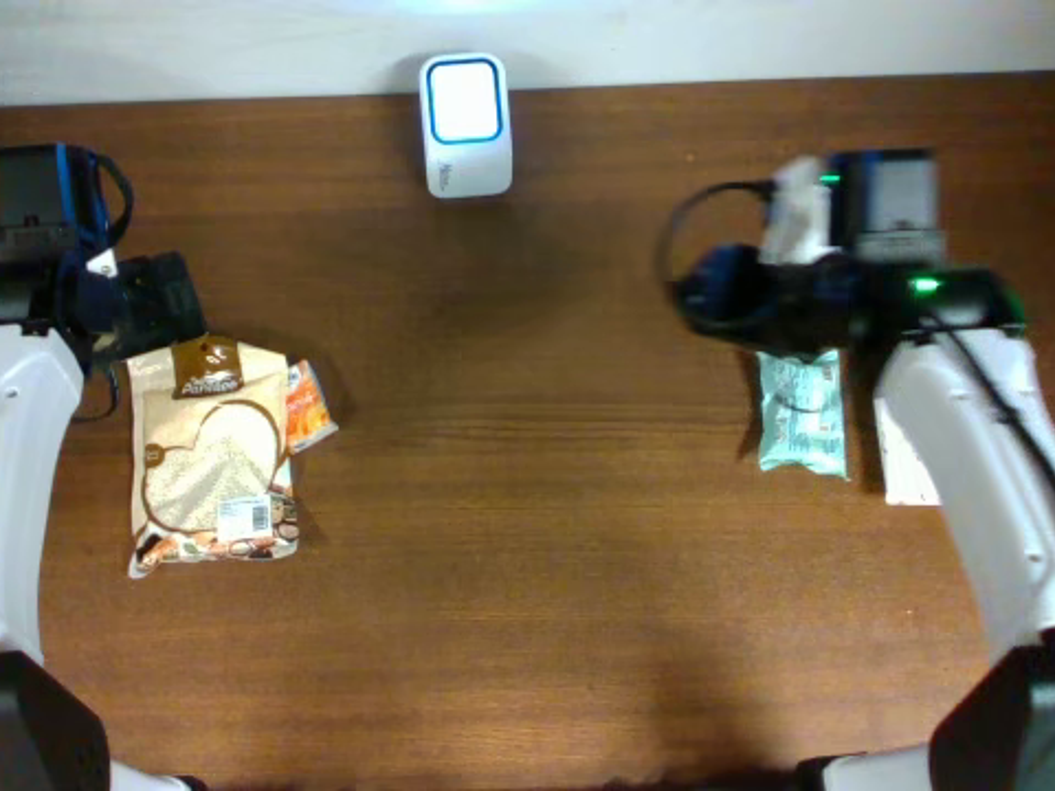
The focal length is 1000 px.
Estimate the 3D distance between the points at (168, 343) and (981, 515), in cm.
52.7
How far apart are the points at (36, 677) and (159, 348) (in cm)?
34.2
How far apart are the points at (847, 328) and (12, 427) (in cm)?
44.9
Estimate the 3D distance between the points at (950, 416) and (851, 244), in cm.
15.8
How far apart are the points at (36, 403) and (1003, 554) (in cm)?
46.7
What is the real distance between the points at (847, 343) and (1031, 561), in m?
0.168
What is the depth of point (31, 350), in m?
0.506
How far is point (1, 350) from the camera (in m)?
0.506
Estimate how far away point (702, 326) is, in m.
0.726
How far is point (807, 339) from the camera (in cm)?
67.3
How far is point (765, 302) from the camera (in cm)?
69.3
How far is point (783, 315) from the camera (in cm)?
67.9
